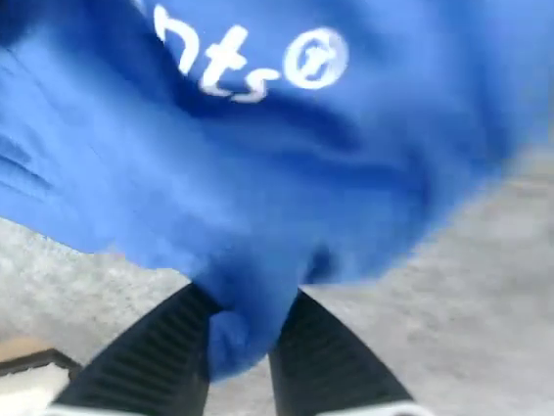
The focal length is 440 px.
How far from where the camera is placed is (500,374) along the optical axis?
0.218m

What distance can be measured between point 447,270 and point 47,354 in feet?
0.660

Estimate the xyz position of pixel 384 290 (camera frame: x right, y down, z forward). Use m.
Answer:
(0.046, 0.035, 0.193)

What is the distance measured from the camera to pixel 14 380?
0.241m

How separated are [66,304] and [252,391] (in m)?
0.103

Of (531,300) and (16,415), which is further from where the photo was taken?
(16,415)

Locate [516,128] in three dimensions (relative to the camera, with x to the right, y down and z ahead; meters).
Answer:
(0.075, -0.025, 0.142)

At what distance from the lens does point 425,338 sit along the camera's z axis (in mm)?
207

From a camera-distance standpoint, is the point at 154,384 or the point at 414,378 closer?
the point at 154,384

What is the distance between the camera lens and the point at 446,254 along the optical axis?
181 millimetres

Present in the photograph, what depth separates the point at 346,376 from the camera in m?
0.089

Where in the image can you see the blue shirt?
(248, 166)

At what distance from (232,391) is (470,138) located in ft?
0.566

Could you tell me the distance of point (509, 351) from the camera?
0.687 feet

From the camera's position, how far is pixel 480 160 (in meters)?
0.148

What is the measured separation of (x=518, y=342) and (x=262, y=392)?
0.412 ft

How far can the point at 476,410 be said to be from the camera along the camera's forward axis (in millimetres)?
235
